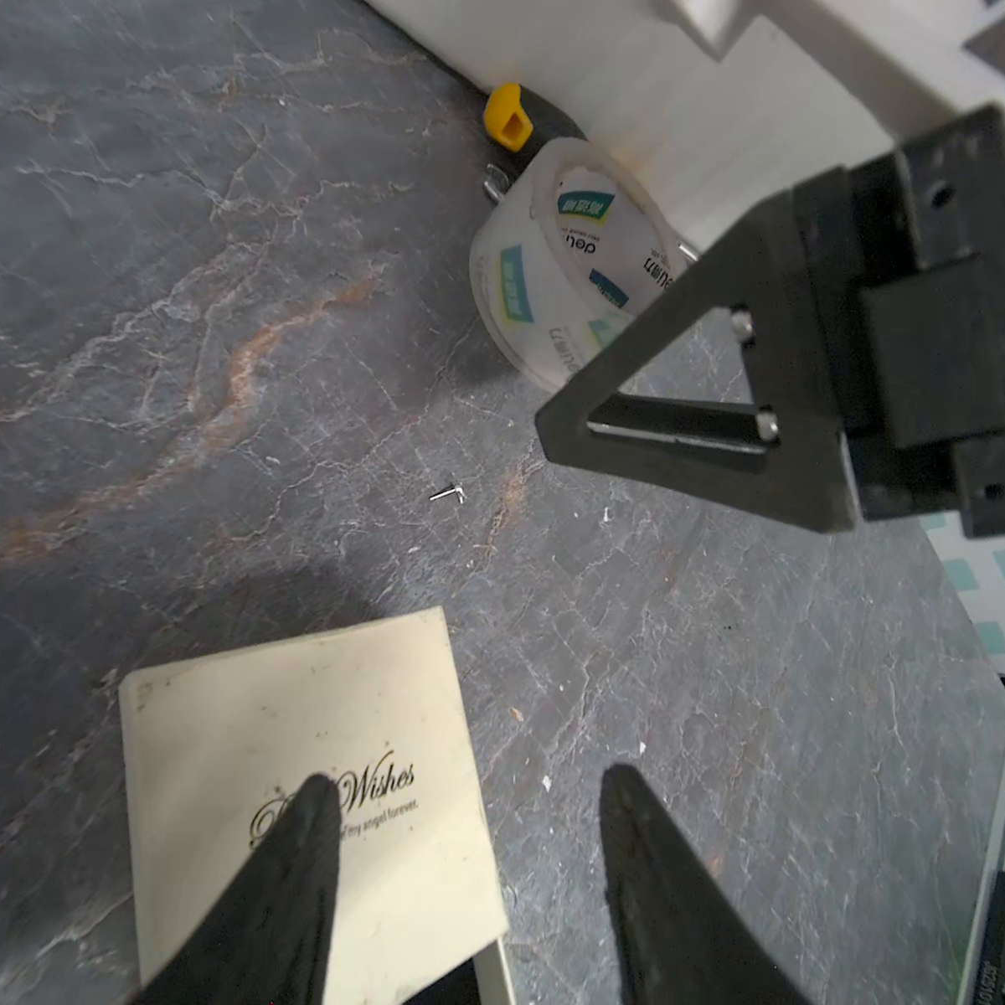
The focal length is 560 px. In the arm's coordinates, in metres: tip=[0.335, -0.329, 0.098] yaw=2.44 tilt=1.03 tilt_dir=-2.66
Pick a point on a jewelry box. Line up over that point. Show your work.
Jewelry box: pixel (301, 724)
Spot straight below the gripper: (356, 797)
Gap right in the image ≈ -0.016 m
Gap up in the image ≈ 0.014 m
Image right, in the arm's axes = (cos(yaw), sin(yaw)) = (cos(2.44), sin(2.44)) = (-0.764, 0.645)
Image up, in the arm's axes = (-sin(yaw), cos(yaw)) = (-0.645, -0.764)
Move = gap right * image right + gap up * image up = -0.016 * (-0.764, 0.645) + 0.014 * (-0.645, -0.764) = (0.003, -0.021) m
Target = tip + move = (0.335, -0.329) + (0.003, -0.021) = (0.338, -0.350) m
Distance to move = sqrt(0.003^2 + (-0.021)^2) = 0.021 m
Lined up to begin with (within 0.02 m)? 0.021 >= 0.02, so no
